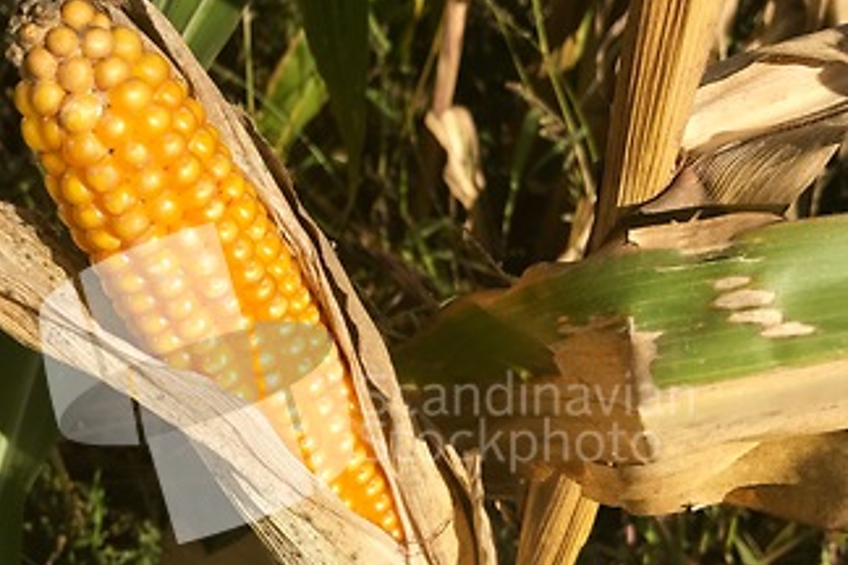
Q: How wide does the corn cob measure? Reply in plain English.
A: Approximately 1.6 inches.
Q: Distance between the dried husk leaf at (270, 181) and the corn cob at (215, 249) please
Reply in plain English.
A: My estimate is 1.2 inches.
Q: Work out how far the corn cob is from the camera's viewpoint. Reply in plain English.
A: About 17.5 inches.
